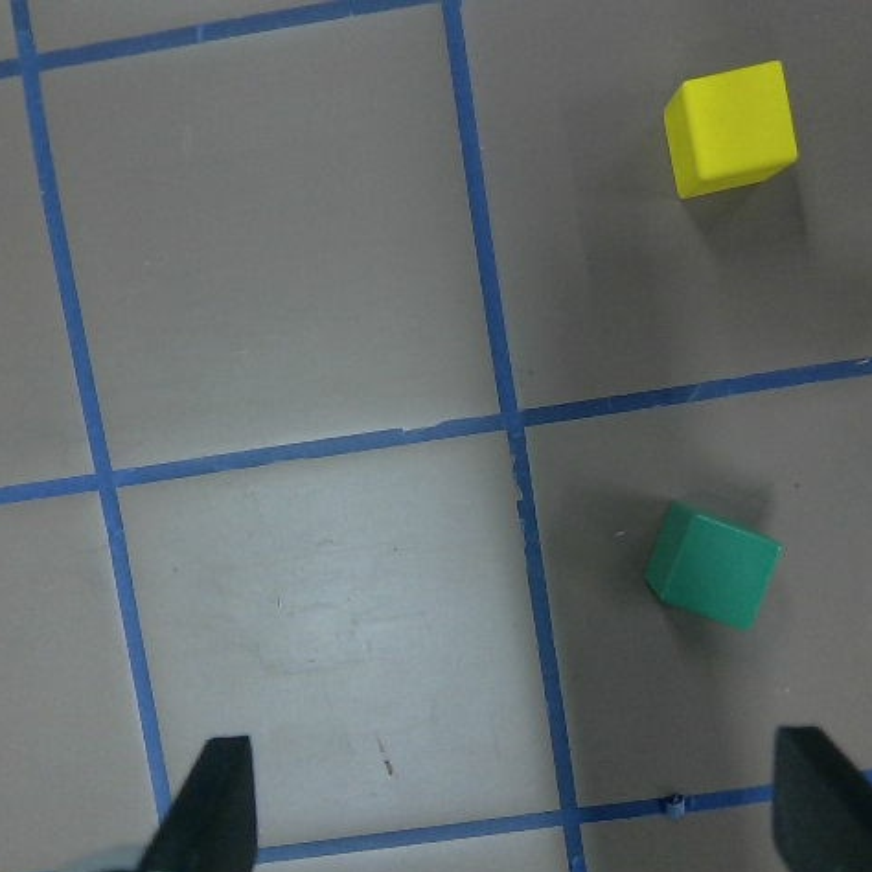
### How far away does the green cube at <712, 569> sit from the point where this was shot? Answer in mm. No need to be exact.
444 mm

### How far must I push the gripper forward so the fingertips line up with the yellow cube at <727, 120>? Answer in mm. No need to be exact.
280 mm

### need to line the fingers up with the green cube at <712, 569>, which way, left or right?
right

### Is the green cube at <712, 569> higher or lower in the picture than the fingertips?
higher

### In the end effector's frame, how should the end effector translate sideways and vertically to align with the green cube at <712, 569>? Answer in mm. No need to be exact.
129 mm to the right and 38 mm down

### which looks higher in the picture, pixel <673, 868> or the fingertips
the fingertips

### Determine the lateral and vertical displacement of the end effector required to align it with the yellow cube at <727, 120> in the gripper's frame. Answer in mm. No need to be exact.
129 mm to the right and 189 mm up

